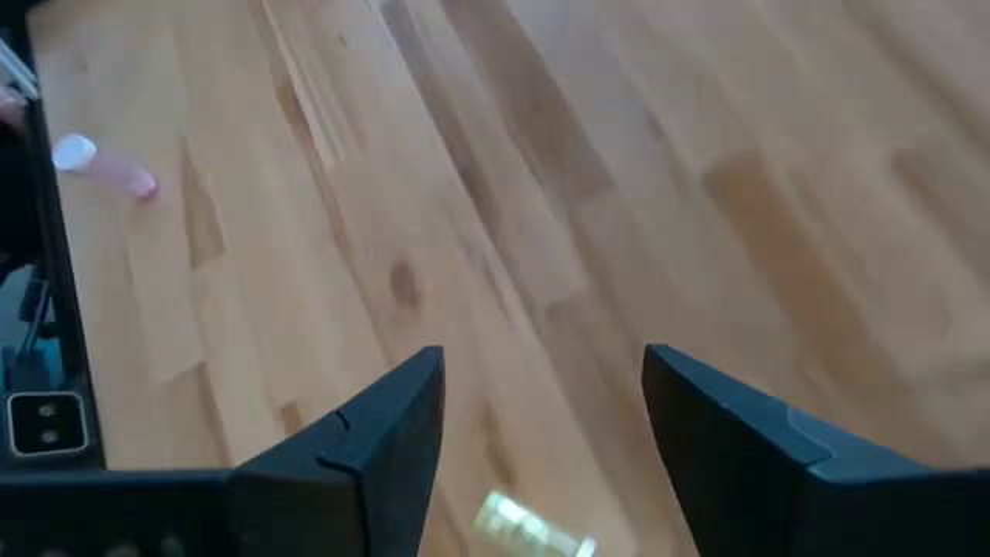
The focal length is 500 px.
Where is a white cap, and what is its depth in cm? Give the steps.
Pixel: (73, 152)
Edges: (53, 153), (95, 153)
Size in the image = 95 - 53 = 42 px
Real size: about 2.9 cm
Distance from the camera = focal length * real size / size in the image = 500 * 2.9 / 42 = 34.5 cm
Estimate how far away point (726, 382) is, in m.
0.083
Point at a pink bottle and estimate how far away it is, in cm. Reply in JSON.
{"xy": [104, 167], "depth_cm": 35.9}
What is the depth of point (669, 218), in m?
0.308
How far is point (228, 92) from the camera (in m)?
0.409
